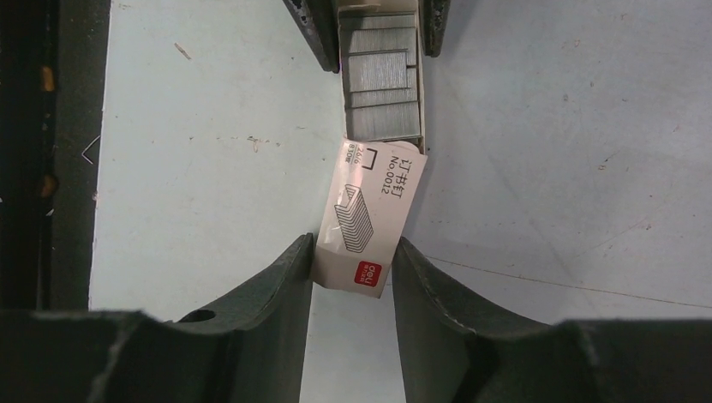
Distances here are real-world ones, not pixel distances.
Q: Straight-line distance, the spot at pixel column 375, row 260 to the spot at pixel column 565, row 179?
A: Straight line: 9cm.
Q: How far back from the lens is the spot at pixel column 571, row 126?
A: I'd estimate 14cm.
Q: Tell which is farther away: the spot at pixel column 375, row 260 or the spot at pixel column 673, row 197.
A: That would be the spot at pixel column 673, row 197.
Q: Along the viewing direction, how far away is the spot at pixel column 379, row 18?
A: It's roughly 12cm from the lens.
Q: Checking: how far is the spot at pixel column 52, row 183 from my camera right now?
A: It's 16cm away.
Q: What's the distance to the spot at pixel column 193, row 276 from the camera position?
A: The spot at pixel column 193, row 276 sits about 15cm away.
Q: Give me the range from the camera to the spot at pixel column 565, row 179.
A: Close to 15cm.
